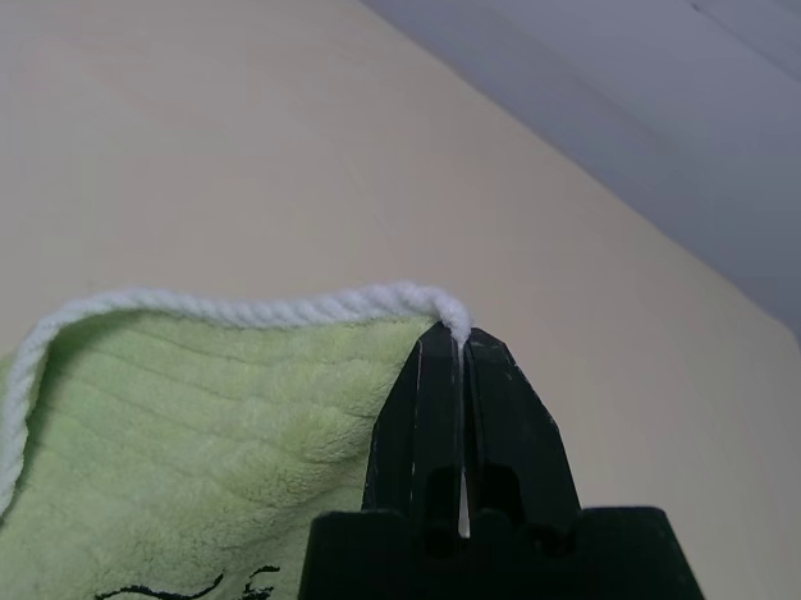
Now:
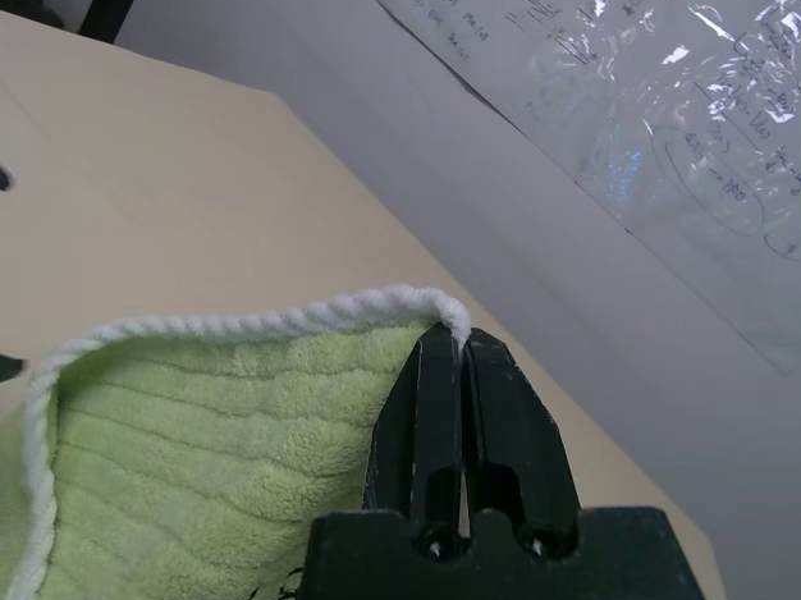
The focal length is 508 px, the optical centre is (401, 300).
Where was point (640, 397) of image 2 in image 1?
[730, 198]
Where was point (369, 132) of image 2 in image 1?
out of view
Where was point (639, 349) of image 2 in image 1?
[727, 144]
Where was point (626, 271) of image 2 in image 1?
[709, 52]
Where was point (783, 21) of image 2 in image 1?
out of view
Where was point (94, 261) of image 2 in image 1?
[107, 132]
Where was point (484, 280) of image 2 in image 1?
[540, 98]
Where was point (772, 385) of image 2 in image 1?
out of view
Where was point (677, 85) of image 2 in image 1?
out of view
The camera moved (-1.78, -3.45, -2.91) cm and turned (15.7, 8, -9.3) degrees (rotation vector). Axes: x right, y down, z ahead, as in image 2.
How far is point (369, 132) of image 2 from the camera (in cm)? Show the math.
Match in image 1: out of view, so can't triangulate
Depth by eye ≈ 131.4 cm
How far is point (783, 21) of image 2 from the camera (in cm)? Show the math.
Match in image 1: out of view, so can't triangulate
Depth by eye ≈ 92.6 cm
